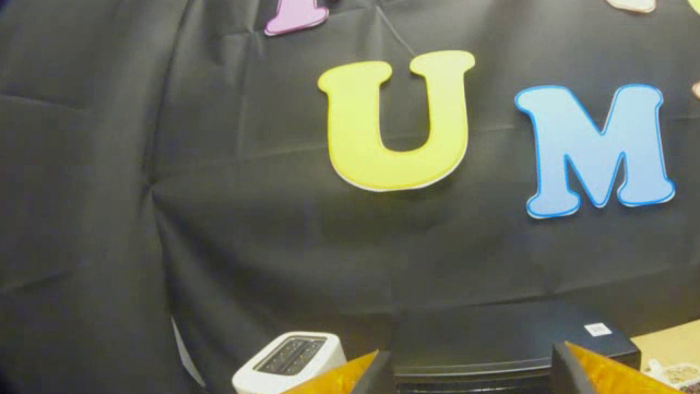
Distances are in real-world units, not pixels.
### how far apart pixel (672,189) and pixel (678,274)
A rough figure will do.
Approximately 23 cm.

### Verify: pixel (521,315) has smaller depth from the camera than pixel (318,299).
Yes.

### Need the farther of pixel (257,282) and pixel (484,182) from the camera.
Pixel (257,282).

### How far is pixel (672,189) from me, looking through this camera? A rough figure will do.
Approximately 52 cm.

